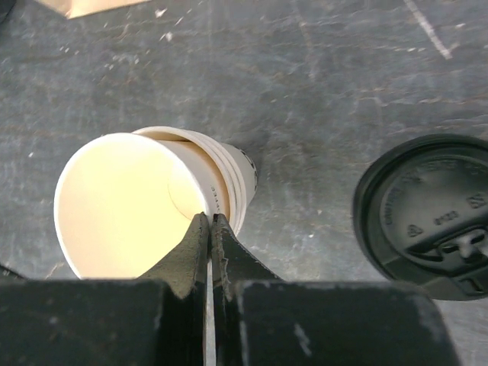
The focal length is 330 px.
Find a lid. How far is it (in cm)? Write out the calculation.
Position in the image: (445, 202)
Edge pixels: (446, 134), (446, 299)
Size in the image = 299 - 134 = 165 px
Real size: about 8.5 cm
Distance = focal length * real size / size in the image = 330 * 8.5 / 165 = 17.0 cm
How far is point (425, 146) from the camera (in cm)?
17.1
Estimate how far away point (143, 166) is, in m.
0.20
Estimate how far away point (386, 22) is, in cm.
26.4
